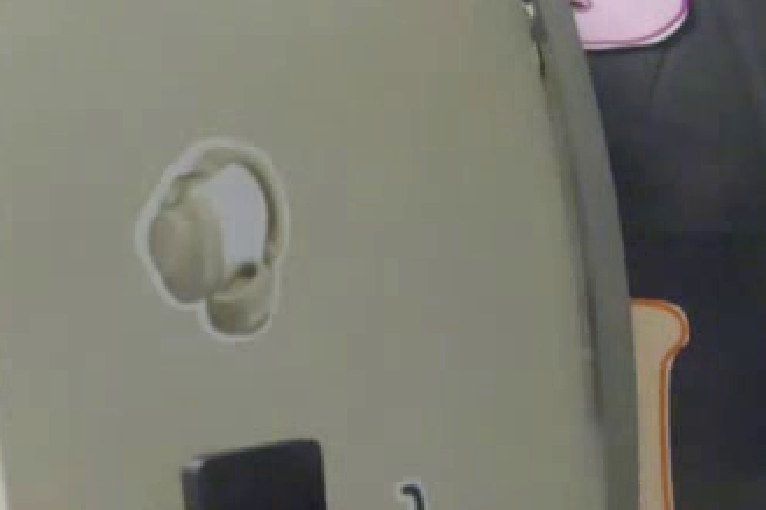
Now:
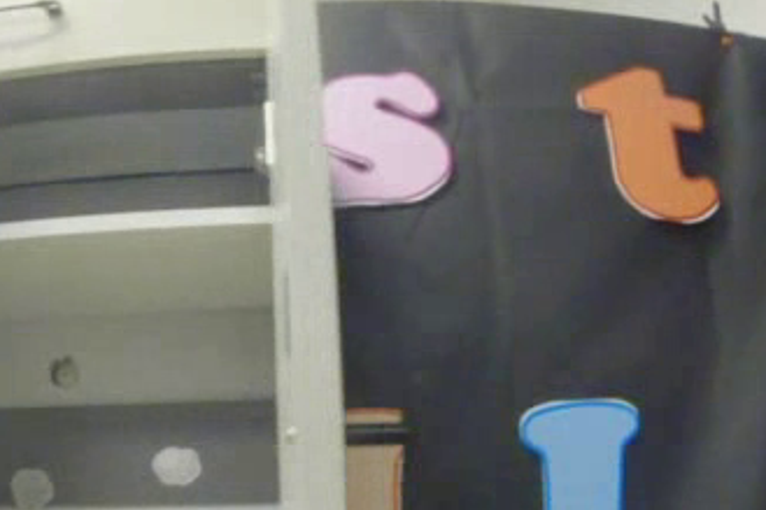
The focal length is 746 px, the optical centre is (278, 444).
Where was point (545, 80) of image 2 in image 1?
out of view
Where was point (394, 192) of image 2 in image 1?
[624, 32]
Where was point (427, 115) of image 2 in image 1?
out of view
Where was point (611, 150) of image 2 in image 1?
out of view
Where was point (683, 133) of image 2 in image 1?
out of view
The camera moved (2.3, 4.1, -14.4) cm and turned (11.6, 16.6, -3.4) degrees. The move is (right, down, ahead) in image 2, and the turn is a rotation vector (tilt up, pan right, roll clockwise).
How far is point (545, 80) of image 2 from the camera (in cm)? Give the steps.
In image 1: out of view, so can't triangulate
Depth by eye ≈ 76.8 cm
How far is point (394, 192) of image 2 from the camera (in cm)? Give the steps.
In image 1: (624, 32)
Lens distortion: too large to triangulate
Depth by eye ≈ 78.9 cm
